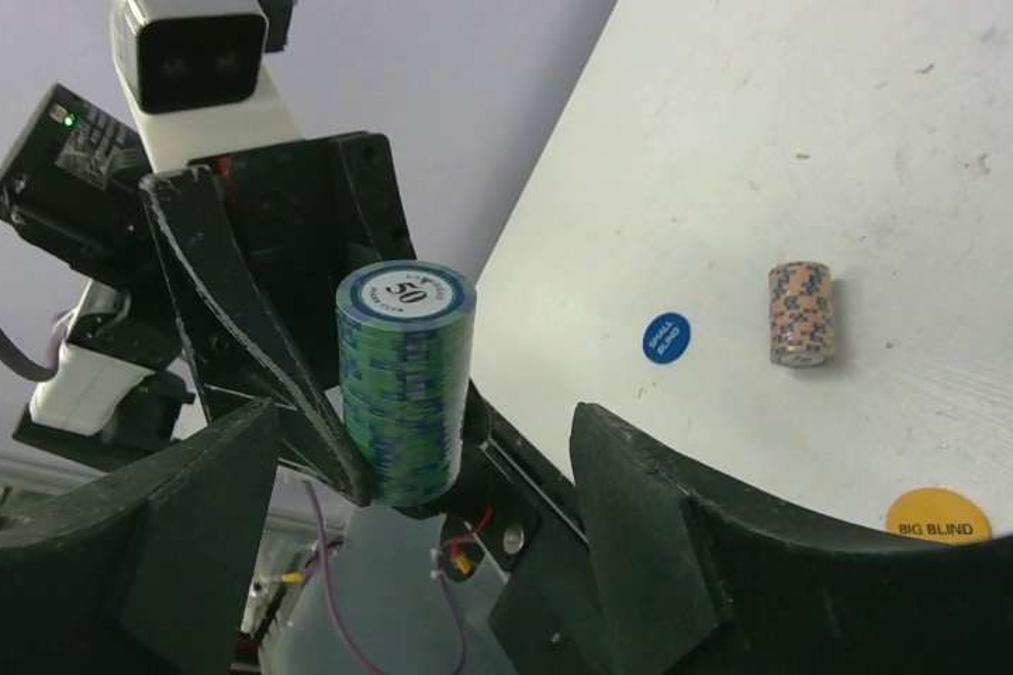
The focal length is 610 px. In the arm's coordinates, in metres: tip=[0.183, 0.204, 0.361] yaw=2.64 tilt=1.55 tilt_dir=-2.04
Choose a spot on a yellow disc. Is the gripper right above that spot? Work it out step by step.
Yellow disc: at (934, 513)
Where the gripper would land: (998, 613)
Offset right in the picture ≈ -0.003 m
Offset up in the picture ≈ 0.052 m
Picture right, in the arm's axes = (cos(yaw), sin(yaw)) = (cos(2.64), sin(2.64)) = (-0.877, 0.481)
Picture up, in the arm's axes = (-sin(yaw), cos(yaw)) = (-0.481, -0.877)
Move = offset right × picture right + offset up × picture up = -0.003 × (-0.877, 0.481) + 0.052 × (-0.481, -0.877) = (-0.022, -0.047) m
New position = tip + move = (0.183, 0.204) + (-0.022, -0.047) = (0.161, 0.157) m
Distance to move = √((-0.022)² + (-0.047)²) = 0.052 m
Lined up (within 0.02 m)? 0.052 ≥ 0.02, so no
